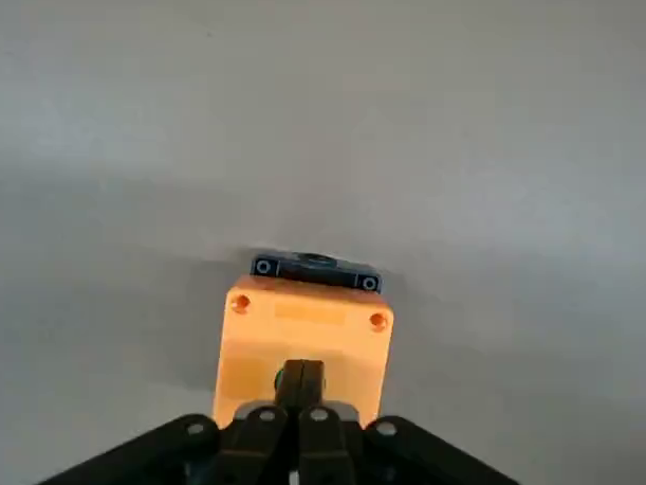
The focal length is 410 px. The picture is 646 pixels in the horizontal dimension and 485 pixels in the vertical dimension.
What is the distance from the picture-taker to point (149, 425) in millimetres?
250

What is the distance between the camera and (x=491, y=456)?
10.28 inches

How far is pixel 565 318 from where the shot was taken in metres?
0.256

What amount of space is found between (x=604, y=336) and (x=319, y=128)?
22.2 centimetres

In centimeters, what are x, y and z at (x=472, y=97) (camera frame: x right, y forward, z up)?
(8.8, 24.2, 8.5)

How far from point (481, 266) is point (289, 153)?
0.443 ft

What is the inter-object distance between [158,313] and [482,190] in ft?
0.684

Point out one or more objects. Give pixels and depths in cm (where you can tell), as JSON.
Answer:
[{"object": "green button", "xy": [278, 379]}, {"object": "orange button box", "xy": [306, 343], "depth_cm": 16.9}, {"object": "black block", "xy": [314, 271], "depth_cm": 21.7}]

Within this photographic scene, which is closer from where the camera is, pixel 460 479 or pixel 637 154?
pixel 460 479

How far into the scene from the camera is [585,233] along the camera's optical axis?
0.825 ft

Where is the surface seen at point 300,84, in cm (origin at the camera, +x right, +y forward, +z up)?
(-1.3, 23.7, 9.1)

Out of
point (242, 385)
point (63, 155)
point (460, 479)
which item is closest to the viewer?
point (460, 479)

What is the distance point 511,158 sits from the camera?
0.246m

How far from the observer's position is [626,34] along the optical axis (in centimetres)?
24.2

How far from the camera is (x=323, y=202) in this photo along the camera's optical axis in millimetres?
243

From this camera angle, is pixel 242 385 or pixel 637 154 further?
pixel 637 154

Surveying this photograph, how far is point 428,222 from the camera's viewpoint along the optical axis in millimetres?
247

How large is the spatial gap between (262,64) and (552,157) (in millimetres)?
181
